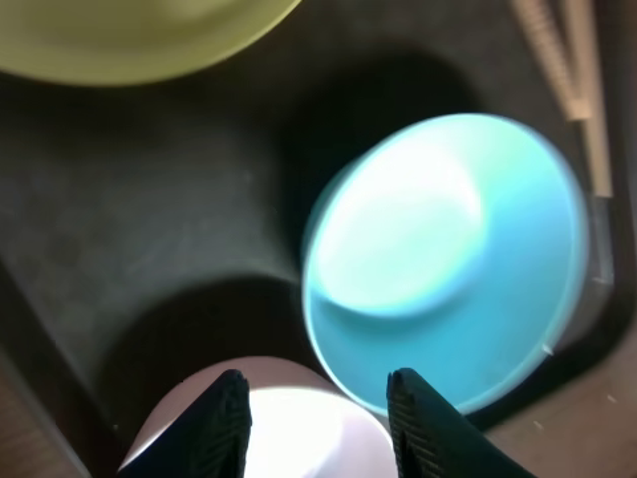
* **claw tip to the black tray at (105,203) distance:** 11.4 cm
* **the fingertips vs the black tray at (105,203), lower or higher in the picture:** lower
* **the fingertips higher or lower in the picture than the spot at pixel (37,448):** higher
